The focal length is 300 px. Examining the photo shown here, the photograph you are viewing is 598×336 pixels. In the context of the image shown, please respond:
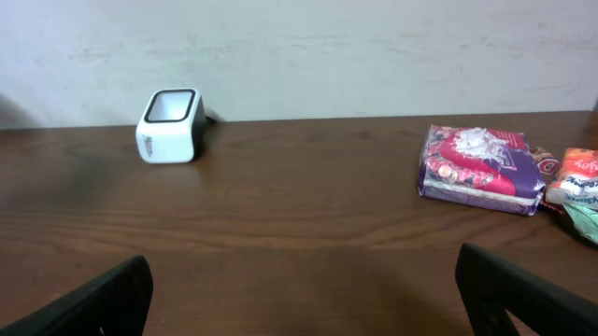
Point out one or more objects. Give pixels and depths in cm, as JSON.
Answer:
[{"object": "purple packet", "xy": [481, 170], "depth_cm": 33.6}, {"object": "white scanner", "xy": [170, 126], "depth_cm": 44.9}]

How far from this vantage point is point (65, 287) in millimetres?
291

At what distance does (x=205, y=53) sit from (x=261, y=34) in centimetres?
10.8

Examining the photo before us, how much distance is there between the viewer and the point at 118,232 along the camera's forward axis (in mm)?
353

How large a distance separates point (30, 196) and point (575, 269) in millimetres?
656

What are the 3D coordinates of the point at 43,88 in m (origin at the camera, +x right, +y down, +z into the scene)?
(-0.496, -0.154, 0.588)

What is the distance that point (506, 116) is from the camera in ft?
1.92

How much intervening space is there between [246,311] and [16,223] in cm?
33.3

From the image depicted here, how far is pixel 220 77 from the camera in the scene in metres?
0.56

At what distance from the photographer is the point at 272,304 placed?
266 mm

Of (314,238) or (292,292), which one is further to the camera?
(314,238)

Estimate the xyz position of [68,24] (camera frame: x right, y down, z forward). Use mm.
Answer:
(-398, -248, 524)

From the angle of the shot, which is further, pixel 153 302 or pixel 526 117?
pixel 526 117

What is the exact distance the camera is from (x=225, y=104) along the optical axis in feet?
1.94

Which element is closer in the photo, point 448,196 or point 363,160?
point 448,196

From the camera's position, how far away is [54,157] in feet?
1.71

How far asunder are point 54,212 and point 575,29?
33.21 inches

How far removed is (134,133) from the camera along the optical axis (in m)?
0.59
